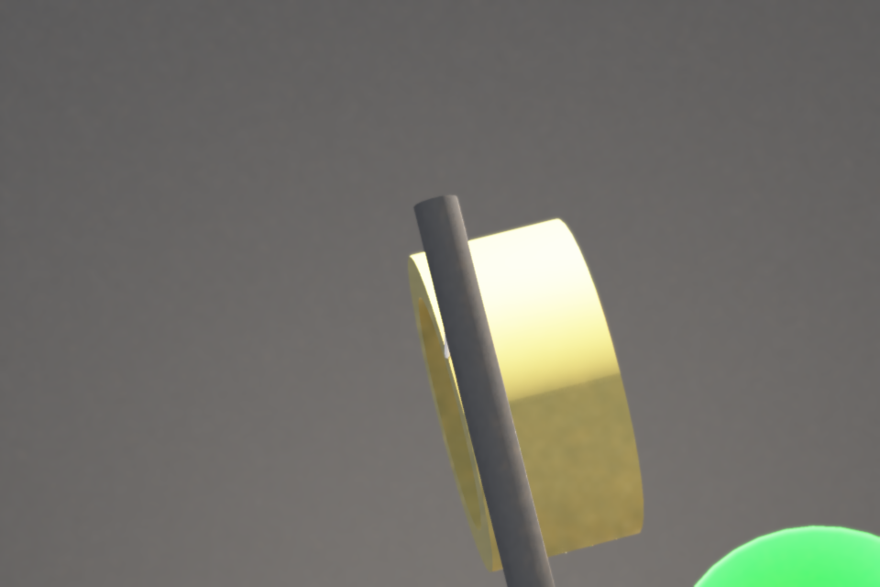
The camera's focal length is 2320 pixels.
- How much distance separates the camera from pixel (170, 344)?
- about 1.76 m
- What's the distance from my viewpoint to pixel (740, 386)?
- about 1.74 m
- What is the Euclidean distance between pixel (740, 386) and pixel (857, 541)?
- about 0.70 m
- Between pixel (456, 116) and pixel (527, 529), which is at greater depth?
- pixel (456, 116)
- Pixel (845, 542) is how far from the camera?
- about 1.04 m
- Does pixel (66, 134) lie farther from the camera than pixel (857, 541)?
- yep
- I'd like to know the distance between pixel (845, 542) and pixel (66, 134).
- about 0.96 m
